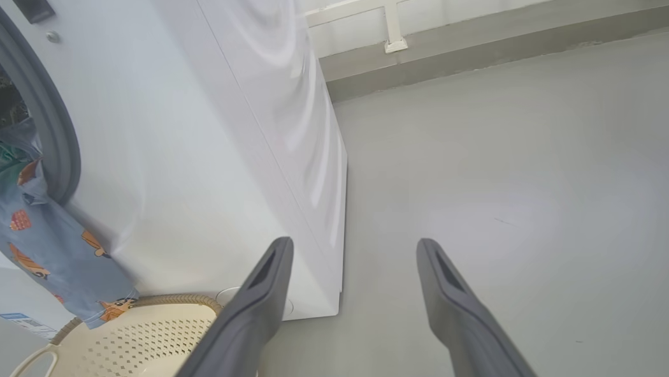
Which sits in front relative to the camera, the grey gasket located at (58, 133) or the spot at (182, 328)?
The grey gasket located at (58, 133) is nearer.
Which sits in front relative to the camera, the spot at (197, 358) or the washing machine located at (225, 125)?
The spot at (197, 358) is nearer.
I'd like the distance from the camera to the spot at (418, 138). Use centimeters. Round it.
I'd say 79 cm.
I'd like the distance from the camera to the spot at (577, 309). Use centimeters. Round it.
39 cm or so.
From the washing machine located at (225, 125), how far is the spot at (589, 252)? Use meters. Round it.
0.53 m
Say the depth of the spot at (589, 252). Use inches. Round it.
I'd estimate 17 in.
